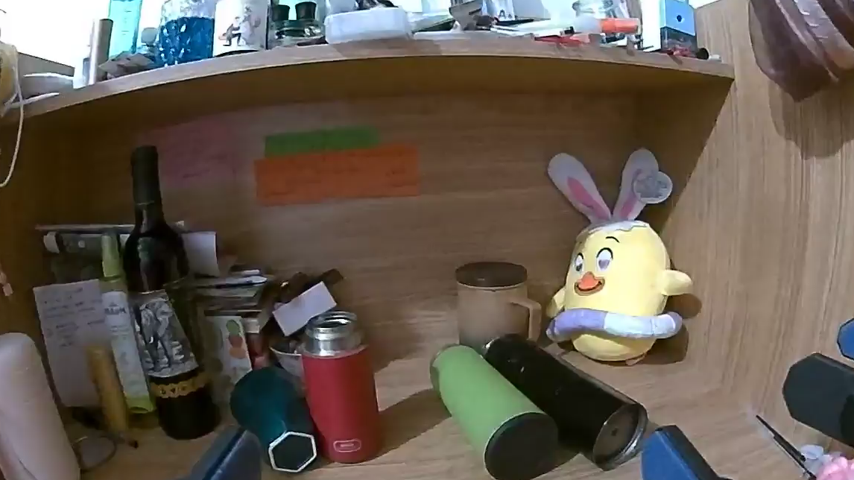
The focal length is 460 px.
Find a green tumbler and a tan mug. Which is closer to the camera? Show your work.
Green tumbler: pixel (512, 435), depth ~ 34.1 cm
Tan mug: pixel (495, 307), depth ~ 54.4 cm
Compare the depths: 34.1 < 54.4
Closer: green tumbler
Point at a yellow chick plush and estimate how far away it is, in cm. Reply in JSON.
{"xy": [611, 304], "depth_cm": 51.2}
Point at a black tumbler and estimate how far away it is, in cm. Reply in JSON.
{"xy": [599, 422], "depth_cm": 34.7}
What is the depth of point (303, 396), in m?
0.399
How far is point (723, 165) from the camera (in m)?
0.436
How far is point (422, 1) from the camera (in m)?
0.481
